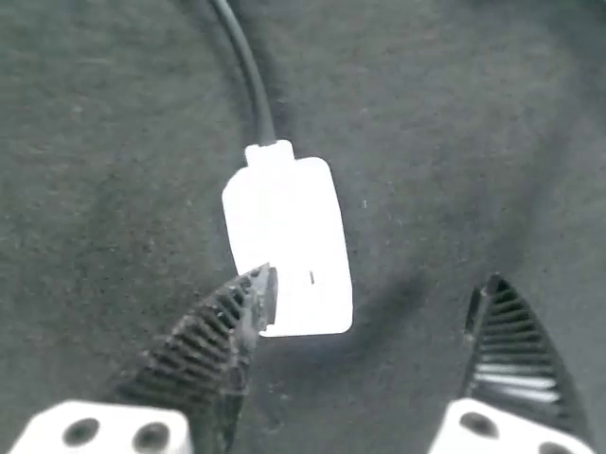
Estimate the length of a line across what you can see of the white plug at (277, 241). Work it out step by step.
Physical span ≈ 3.5 cm
Endpoints: (231, 249), (342, 231)
Span in pixels = sqrt((342 - 231)^2 + (249 - 231)^2) = 112 px
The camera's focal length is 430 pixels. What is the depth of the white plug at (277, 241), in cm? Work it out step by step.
Depth = focal length * physical span / span in pixels = 430 * 3.5 / 112 = 13.4 cm
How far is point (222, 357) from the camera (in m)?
0.09
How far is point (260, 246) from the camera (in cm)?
13.1
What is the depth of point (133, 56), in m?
0.11
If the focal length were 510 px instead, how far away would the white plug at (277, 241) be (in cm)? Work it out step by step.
Depth = focal length * physical span / span in pixels = 510 * 3.5 / 112 = 15.9 cm
